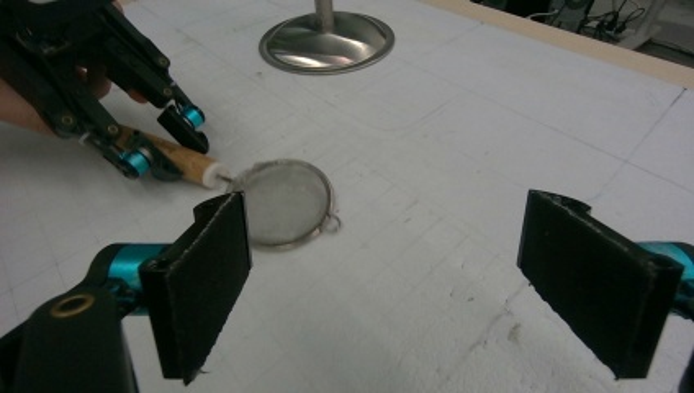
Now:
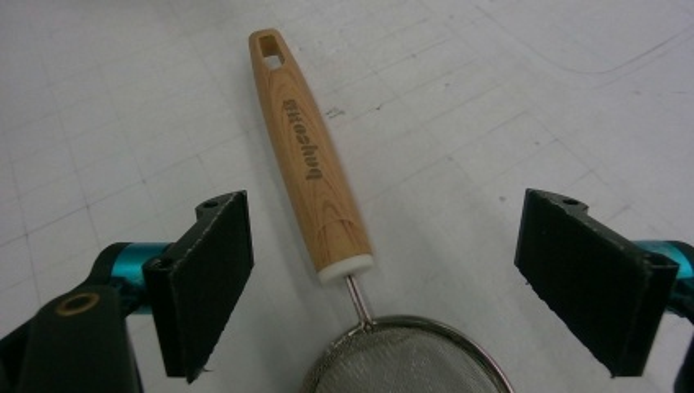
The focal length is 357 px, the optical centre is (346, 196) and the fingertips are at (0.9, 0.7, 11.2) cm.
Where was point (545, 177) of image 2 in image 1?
[365, 194]
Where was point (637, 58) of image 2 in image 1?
[426, 116]
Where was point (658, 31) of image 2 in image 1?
[439, 99]
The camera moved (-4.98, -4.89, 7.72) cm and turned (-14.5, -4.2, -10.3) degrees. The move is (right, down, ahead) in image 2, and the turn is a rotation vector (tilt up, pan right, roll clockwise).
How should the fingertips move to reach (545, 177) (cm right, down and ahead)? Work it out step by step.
In image 1: (365, 194)
Lens distortion: small
With the camera's turn undone = (365, 194) rotated by (14.5, 4.2, 10.3) degrees = (401, 108)
Shift in x = 401 - 545 = -144 px
Pixels from centre = 401 - 346 = 55 px
Depth = (focal length * move right - pixels from centre * move ahead) / shift = (357 * (-4.98) - 55 * 7.72) / (-144) = (-1777.86 - 424.6) / (-144) = -2202.46 / (-144) = 15.3 cm
Right of the camera = (x - centre x) * depth / focal length = (545 - 346) * 15.3 / 357 = 8.5 cm
Down from the camera = (y - centre y) * depth / focal length = (177 - 196) * 15.3 / 357 = -0.8 cm
From the fingertips = (right, down, depth) - fingertips = (8.5, -0.8, 15.3) - (0.9, 0.7, 11.2) = (7.6, -1.5, 4.1) cm
Between the fingers? no
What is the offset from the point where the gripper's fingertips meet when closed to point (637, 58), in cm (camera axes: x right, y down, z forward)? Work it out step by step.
In image 1: (426, 116)
Lens distortion: small
With the camera's turn undone = (426, 116) rotated by (14.5, 4.2, 10.3) degrees = (486, 31)
Shift in x = 486 - 637 = -151 px
Pixels from centre = 486 - 346 = 140 px
Depth = (focal length * move right - pixels from centre * move ahead) / shift = (357 * (-4.98) - 140 * 7.72) / (-151) = (-1777.86 - 1080.8) / (-151) = -2858.66 / (-151) = 18.9 cm
Right of the camera: about 15.6 cm
Down from the camera: about -7.4 cm
From the fingertips = (right, down, depth) - fingertips = (15.6, -7.4, 18.9) - (0.9, 0.7, 11.2) = (14.7, -8.1, 7.7) cm
Between the fingers? no
